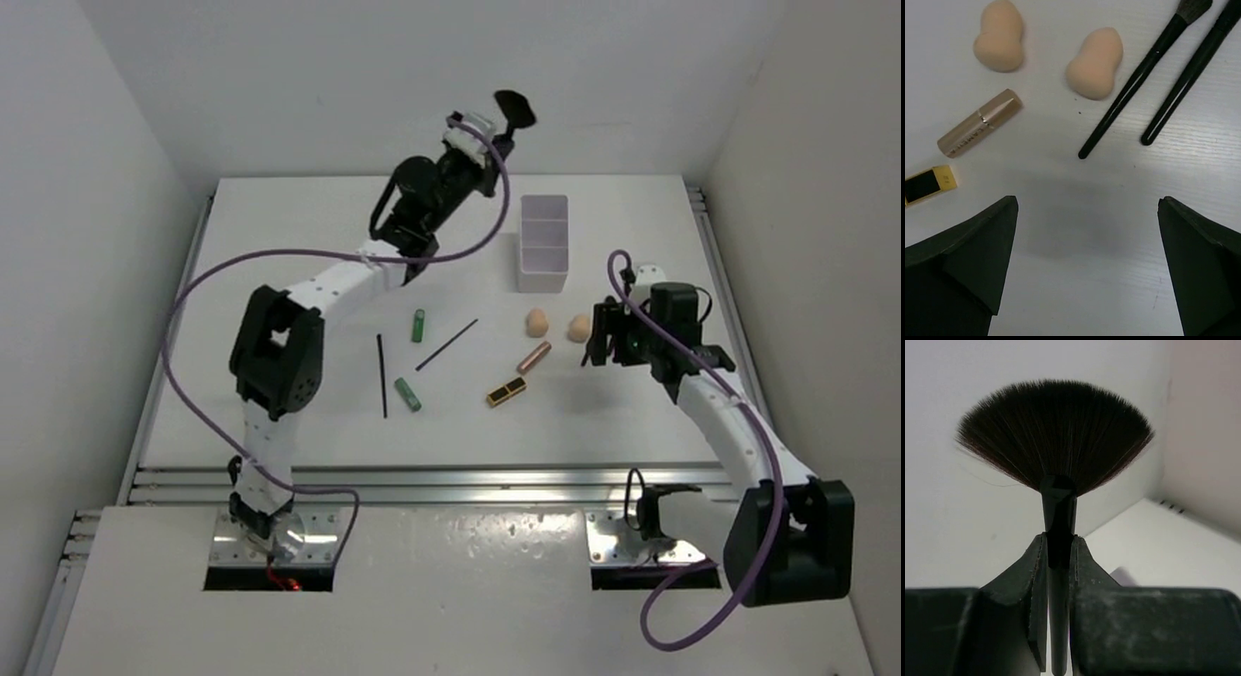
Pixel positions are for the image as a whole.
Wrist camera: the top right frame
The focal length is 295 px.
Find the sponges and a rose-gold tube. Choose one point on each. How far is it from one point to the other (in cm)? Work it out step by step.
Sponges: at (1000, 35), depth ≈ 23.1 cm
Rose-gold tube: at (980, 123), depth ≈ 24.8 cm
Gap across the image ≈ 7.1 cm
Depth gap = 24.8 - 23.1 = 1.7 cm
Straight-line distance = sqrt(gap across the image^2 + depth gap^2) = sqrt(7.1^2 + 1.7^2) = 7.3 cm
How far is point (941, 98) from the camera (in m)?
0.27
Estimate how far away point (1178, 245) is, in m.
0.12
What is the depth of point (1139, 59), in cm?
24.9
